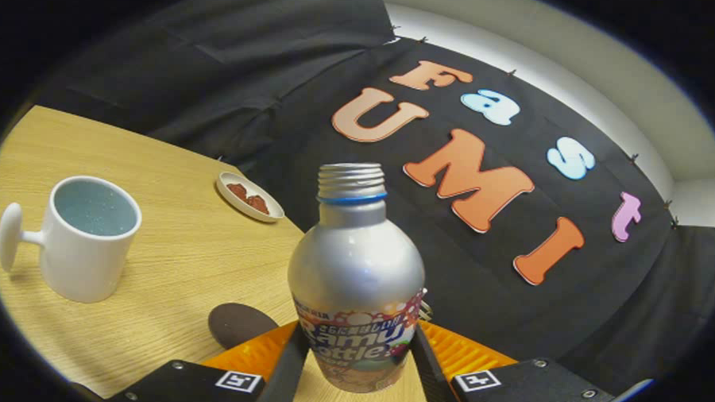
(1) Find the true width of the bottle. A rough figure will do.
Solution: approx. 6 centimeters
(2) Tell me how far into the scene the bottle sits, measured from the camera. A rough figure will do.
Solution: approx. 10 centimeters
